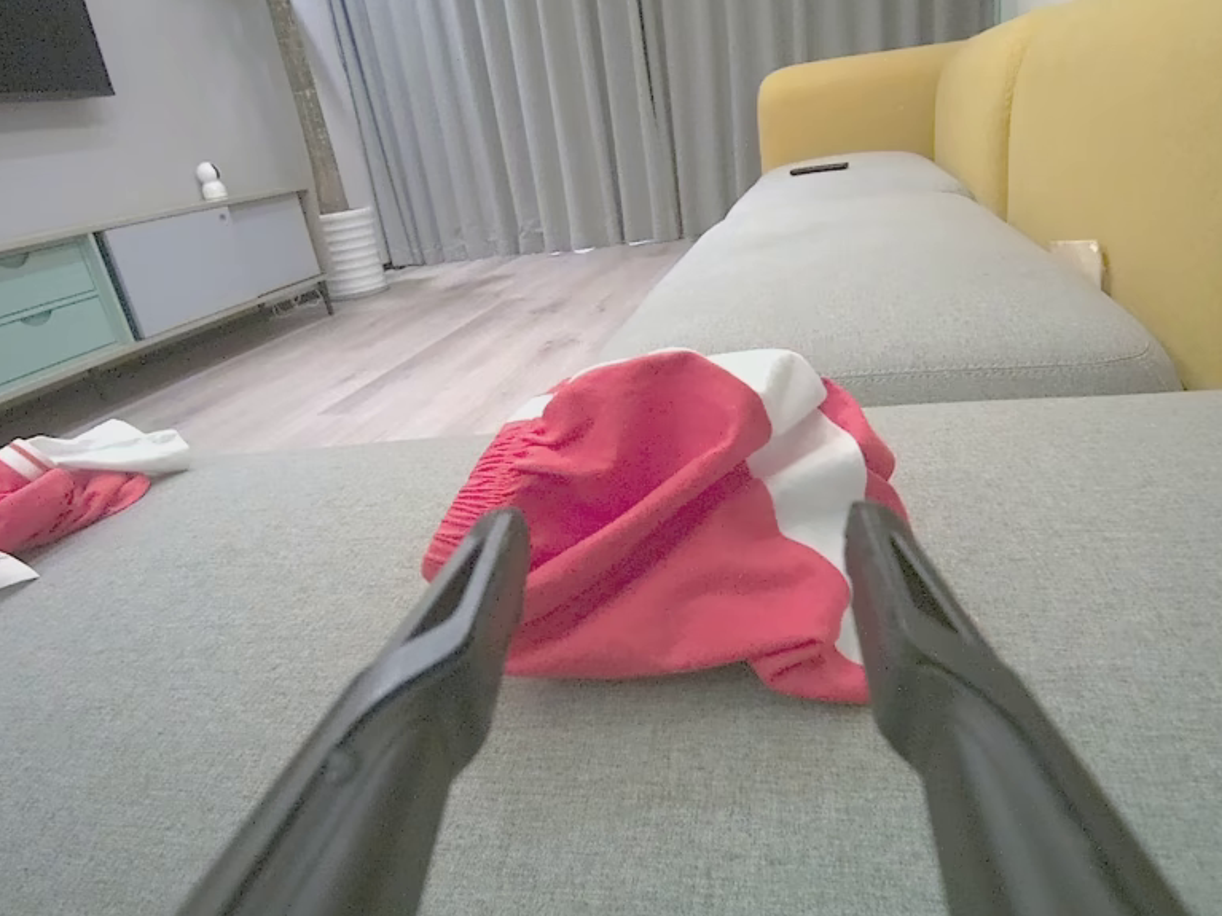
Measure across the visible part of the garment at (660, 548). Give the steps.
True size ≈ 10.4 cm
Endpoints: (650, 674), (677, 350)
Size in the image = √((677 - 650)² + (674 - 350)²) = 325 px
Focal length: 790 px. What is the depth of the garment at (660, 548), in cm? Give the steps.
Depth = focal length × true size / size in the image = 790 × 10.4 / 325 = 25.3 cm
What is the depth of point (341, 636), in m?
0.326
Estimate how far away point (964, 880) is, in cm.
6.8
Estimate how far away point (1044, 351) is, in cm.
67.6
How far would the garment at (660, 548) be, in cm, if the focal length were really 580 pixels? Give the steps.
Depth = focal length × true size / size in the image = 580 × 10.4 / 325 = 18.6 cm
